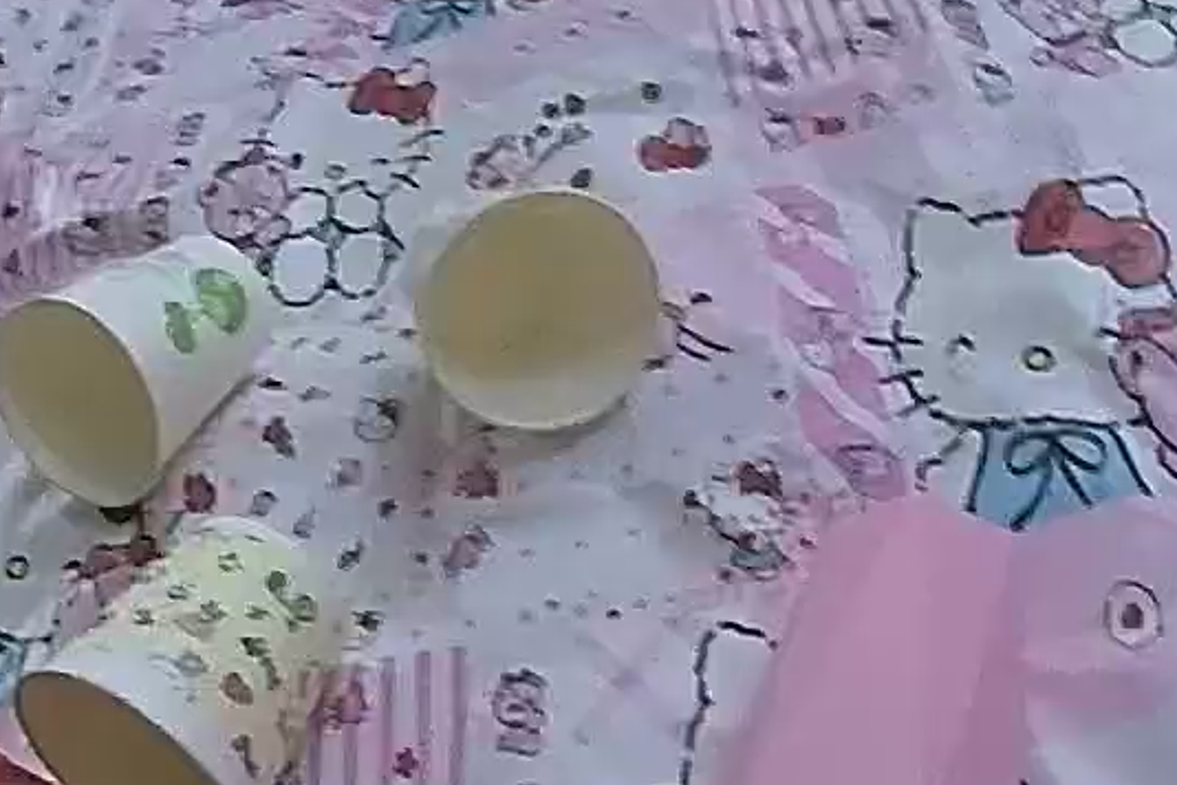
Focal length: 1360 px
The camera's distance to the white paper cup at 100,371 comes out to 38.6 cm.
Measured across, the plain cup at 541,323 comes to 7.1 cm.
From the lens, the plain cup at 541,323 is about 38.4 cm away.
